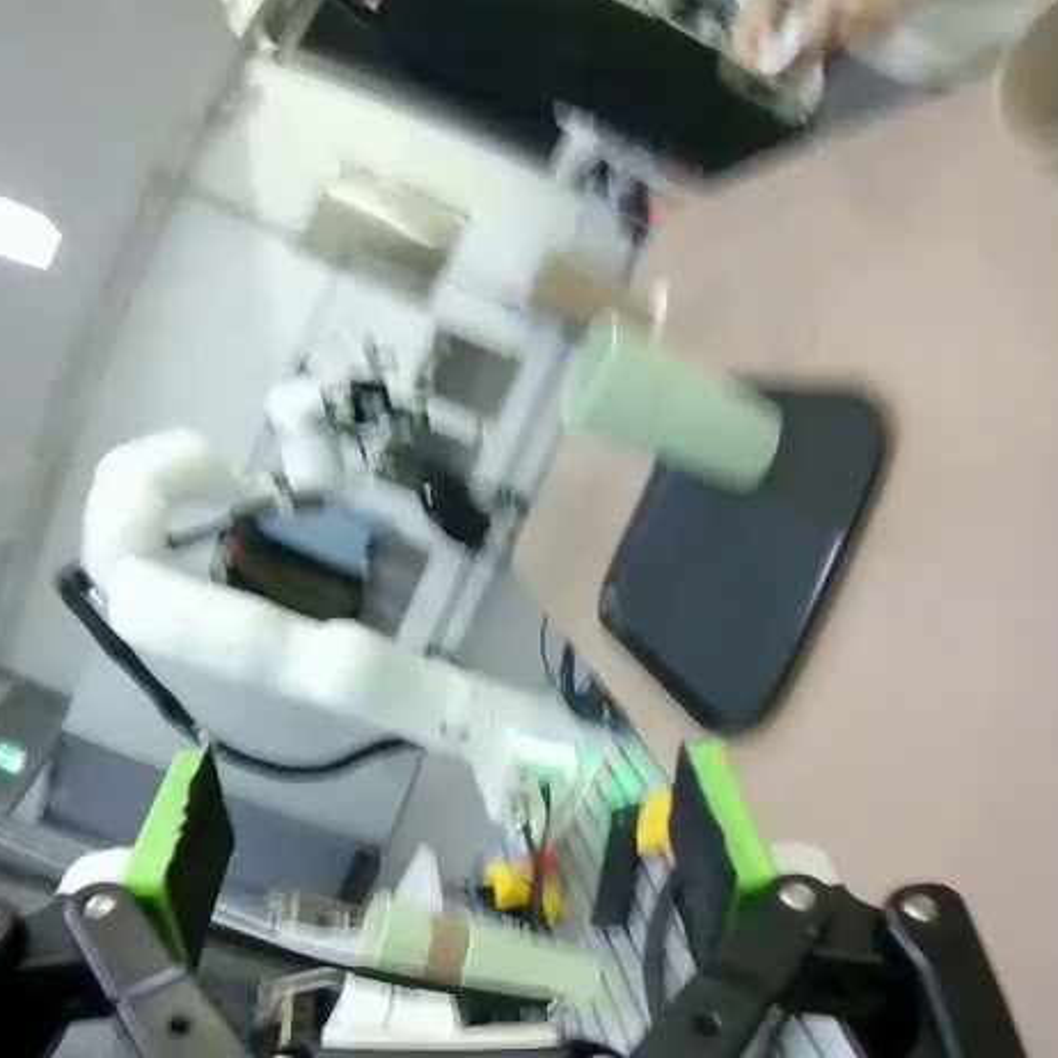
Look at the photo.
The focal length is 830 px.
Guess the length of the mint green cup. Report lengths in centimetres. No need to be exact. Looks like 17 cm.
